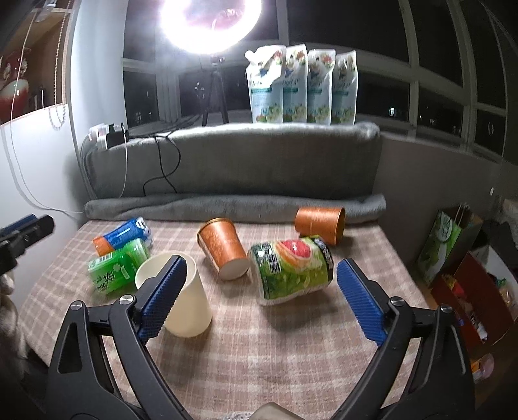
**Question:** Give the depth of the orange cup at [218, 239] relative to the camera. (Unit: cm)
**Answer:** around 28.7 centimeters

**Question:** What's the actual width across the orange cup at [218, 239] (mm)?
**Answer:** around 55 millimeters

